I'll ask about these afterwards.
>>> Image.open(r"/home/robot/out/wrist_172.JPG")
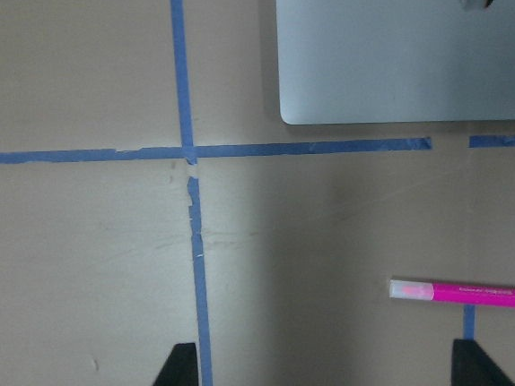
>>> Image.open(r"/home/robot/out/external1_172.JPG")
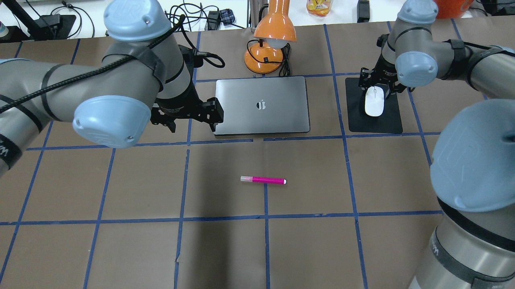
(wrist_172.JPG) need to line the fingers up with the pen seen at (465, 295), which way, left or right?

Right.

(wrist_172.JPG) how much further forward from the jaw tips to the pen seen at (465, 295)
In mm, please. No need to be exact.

Roughly 200 mm.

